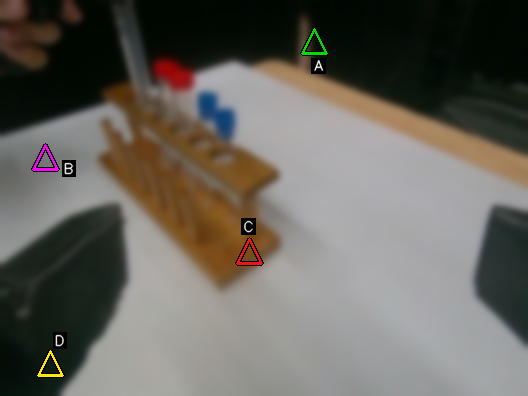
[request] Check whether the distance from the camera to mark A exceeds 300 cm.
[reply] no
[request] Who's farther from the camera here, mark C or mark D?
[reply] Mark C is further.
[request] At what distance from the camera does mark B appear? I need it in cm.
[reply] I'd estimate 44.4 cm.
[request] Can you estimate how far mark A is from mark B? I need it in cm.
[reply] They're about 142.8 cm apart.
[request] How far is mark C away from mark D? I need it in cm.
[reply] They're about 24.0 cm apart.
